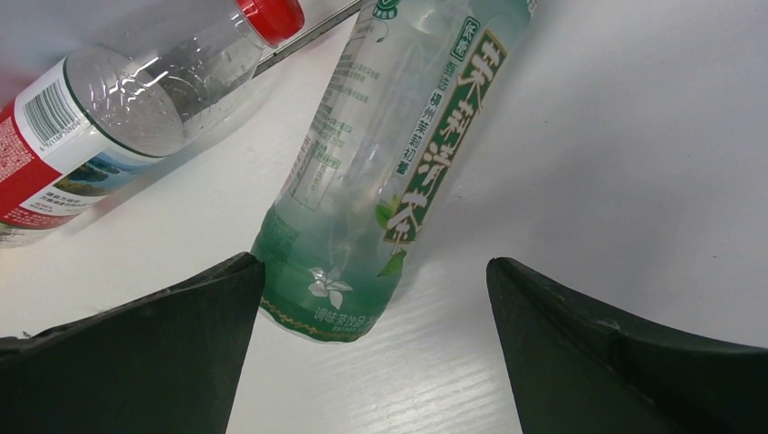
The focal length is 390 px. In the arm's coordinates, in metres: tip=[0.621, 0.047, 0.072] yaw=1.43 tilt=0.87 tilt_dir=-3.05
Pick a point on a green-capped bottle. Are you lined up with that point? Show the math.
Green-capped bottle: pixel (422, 62)
Where the gripper would land, going straight down: (374, 263)
Gap right in the picture: about 0.019 m
Gap up in the picture: about 0.071 m
Picture right, in the arm's axes = (cos(yaw), sin(yaw)) = (cos(1.43), sin(1.43)) = (0.140, 0.990)
Picture up, in the arm's axes = (-sin(yaw), cos(yaw)) = (-0.990, 0.140)
Move = gap right * picture right + gap up * picture up = 0.019 * (0.140, 0.990) + 0.071 * (-0.990, 0.140) = (-0.068, 0.029) m
New position = tip + move = (0.621, 0.047) + (-0.068, 0.029) = (0.553, 0.076) m
Length of the move = sqrt((-0.068)^2 + 0.029^2) = 0.074 m
Lined up (within 0.02 m)? 0.074 >= 0.02, so no
